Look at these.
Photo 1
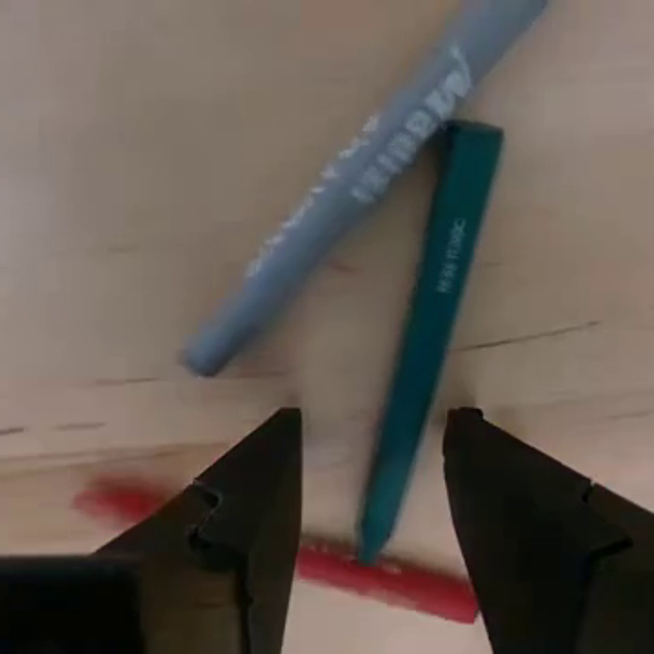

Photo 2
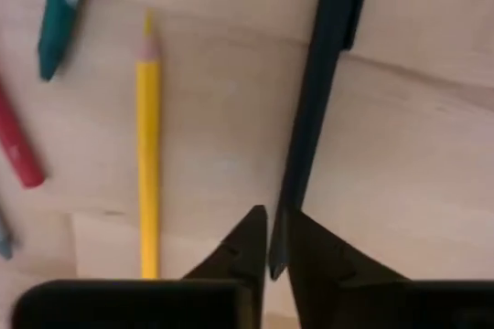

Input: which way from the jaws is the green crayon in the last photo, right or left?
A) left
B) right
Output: A)
